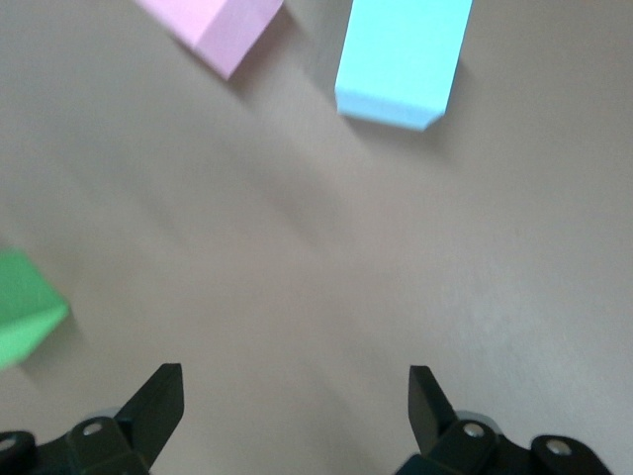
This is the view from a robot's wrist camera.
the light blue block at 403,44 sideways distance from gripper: right: 53mm
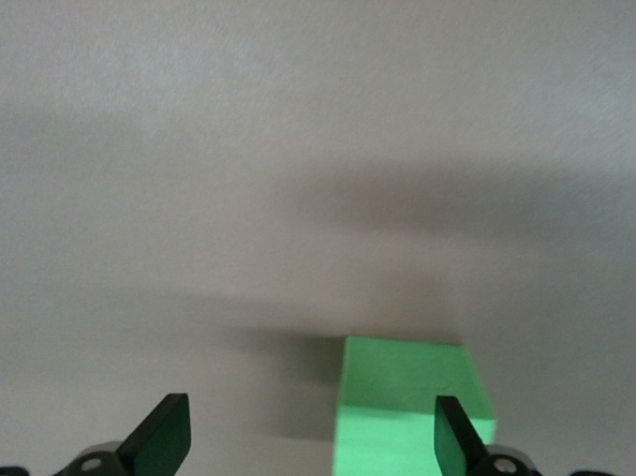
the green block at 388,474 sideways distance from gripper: right: 31mm
